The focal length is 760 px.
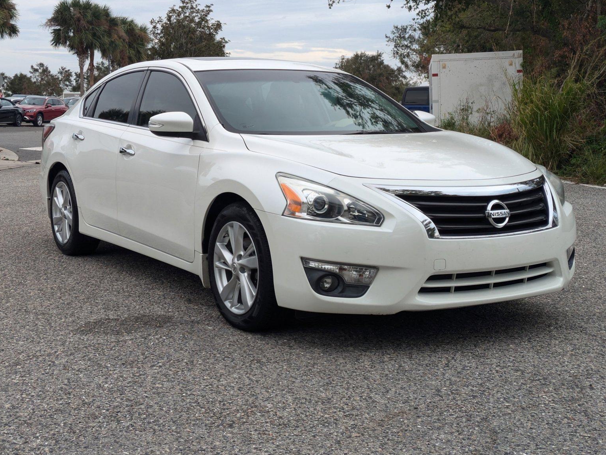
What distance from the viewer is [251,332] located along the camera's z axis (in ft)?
14.4

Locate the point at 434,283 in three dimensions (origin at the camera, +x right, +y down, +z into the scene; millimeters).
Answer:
(680, 290, 3939)

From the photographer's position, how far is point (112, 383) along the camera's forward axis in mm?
3655

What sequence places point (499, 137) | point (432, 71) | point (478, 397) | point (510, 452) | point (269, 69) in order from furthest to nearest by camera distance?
point (432, 71), point (499, 137), point (269, 69), point (478, 397), point (510, 452)

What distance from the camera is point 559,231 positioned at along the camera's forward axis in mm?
4291

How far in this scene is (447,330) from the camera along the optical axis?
14.6 ft

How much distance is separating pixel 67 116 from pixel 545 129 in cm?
855

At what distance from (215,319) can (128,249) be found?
246 centimetres

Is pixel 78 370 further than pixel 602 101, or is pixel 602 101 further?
pixel 602 101

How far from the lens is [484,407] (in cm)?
333

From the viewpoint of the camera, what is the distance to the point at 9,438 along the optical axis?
3.07 meters

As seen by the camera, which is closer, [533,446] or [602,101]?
[533,446]

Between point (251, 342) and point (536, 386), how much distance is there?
1534 mm

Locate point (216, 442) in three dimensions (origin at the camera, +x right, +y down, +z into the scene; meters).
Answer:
(-0.34, 0.85, 3.01)

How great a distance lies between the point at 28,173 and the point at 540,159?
370 inches

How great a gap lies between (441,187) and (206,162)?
149cm

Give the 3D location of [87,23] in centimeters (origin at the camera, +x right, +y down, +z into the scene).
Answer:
(-1555, -1476, 5520)

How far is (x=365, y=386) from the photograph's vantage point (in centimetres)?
360

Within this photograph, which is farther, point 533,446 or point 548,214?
point 548,214

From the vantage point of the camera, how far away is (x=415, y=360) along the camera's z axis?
394 cm

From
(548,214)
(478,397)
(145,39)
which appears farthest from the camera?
(145,39)

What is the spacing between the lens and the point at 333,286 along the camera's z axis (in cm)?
396

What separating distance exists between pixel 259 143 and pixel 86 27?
54.8m
